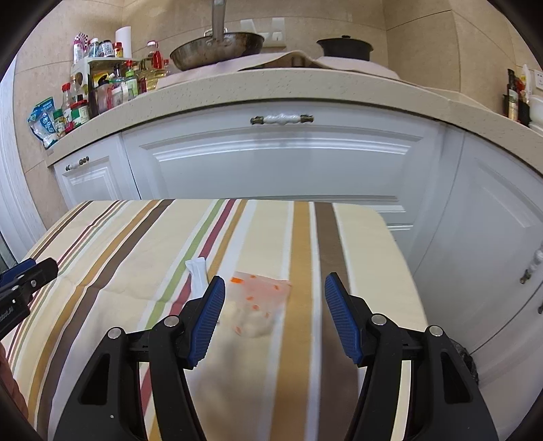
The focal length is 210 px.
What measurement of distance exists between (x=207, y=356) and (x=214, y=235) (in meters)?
0.162

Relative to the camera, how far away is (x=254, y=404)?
0.356 feet

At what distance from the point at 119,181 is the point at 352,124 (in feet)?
1.933

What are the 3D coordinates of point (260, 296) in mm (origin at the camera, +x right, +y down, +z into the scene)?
(-13, 65, 190)

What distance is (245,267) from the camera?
8.77 inches

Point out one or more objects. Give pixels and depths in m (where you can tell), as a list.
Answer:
- black bin (470, 363)
- narrow white packet (199, 275): 0.203 m
- black pot (343, 48)

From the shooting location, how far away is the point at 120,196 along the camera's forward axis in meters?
0.462

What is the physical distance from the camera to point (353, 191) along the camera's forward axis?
468mm

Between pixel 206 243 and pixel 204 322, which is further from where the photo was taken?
pixel 206 243

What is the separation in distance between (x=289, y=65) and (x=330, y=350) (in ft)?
1.695

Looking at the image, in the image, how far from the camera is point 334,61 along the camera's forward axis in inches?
16.43

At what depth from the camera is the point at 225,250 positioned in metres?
0.246

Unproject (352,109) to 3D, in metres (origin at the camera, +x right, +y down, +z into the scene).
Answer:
(0.157, -0.239, 0.349)

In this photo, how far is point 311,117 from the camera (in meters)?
0.347

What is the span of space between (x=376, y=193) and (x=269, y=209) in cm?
30.8

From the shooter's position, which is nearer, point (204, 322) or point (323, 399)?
point (204, 322)

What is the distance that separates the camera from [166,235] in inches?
10.90

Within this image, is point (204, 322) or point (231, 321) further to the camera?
point (231, 321)
